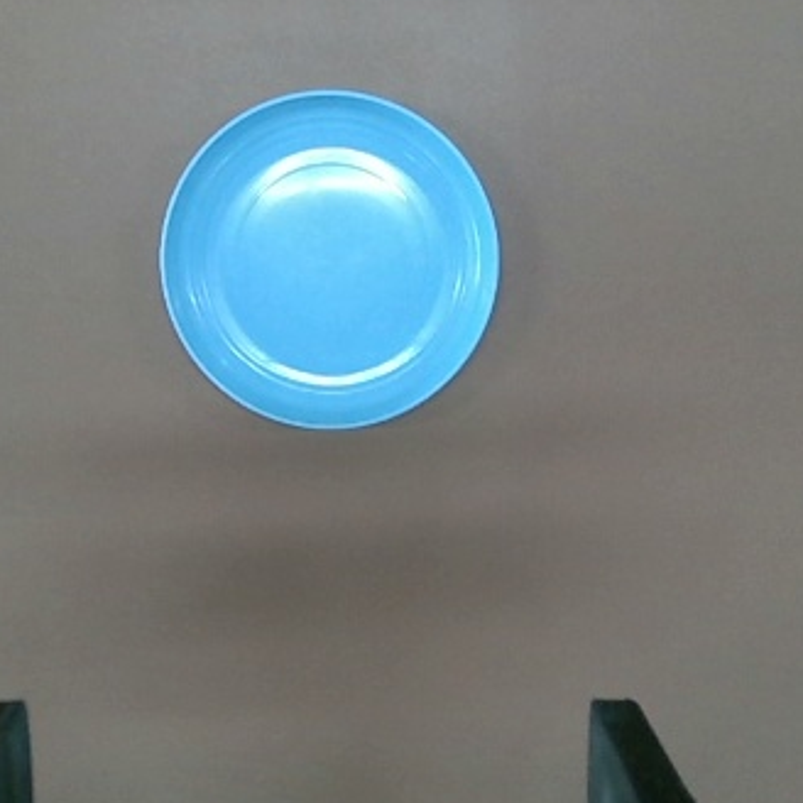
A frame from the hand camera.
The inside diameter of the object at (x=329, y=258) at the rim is 18.4cm.
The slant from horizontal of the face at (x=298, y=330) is 3 deg.
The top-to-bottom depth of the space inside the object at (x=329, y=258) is 1.7cm.
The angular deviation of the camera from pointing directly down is 12 deg.
